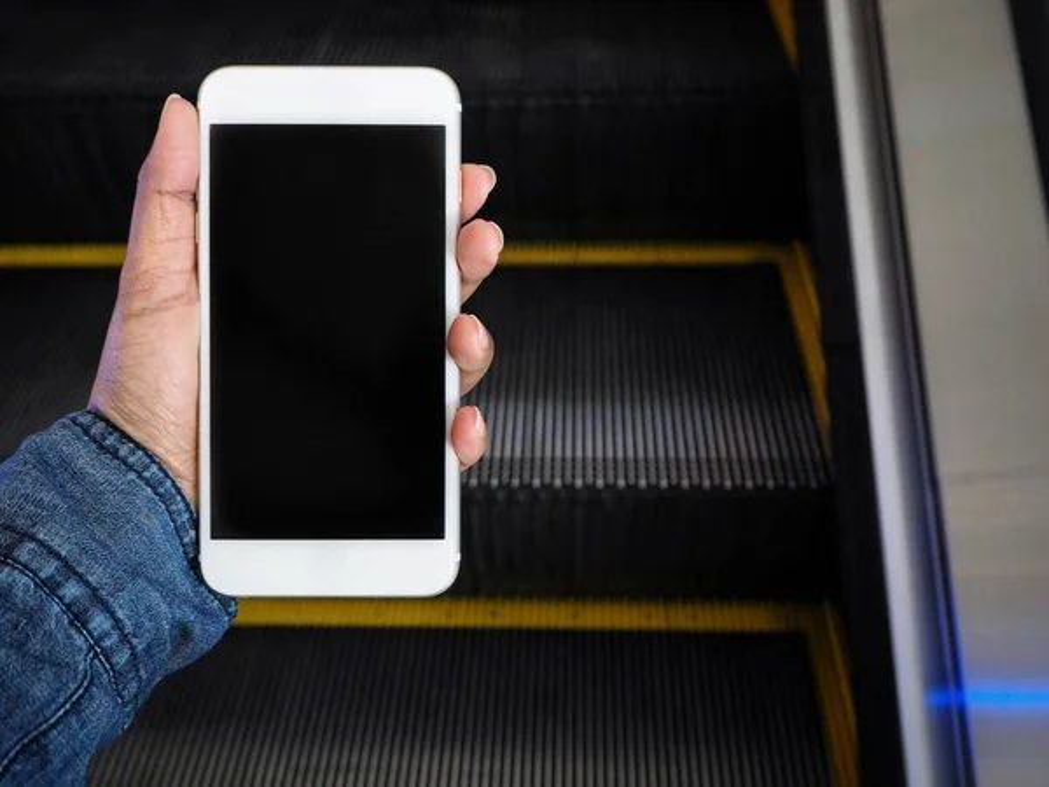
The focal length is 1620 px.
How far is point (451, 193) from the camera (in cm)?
47.6
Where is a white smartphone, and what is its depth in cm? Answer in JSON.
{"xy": [329, 329], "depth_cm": 48.0}
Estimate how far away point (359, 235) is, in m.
0.479
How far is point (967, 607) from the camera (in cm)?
47.9
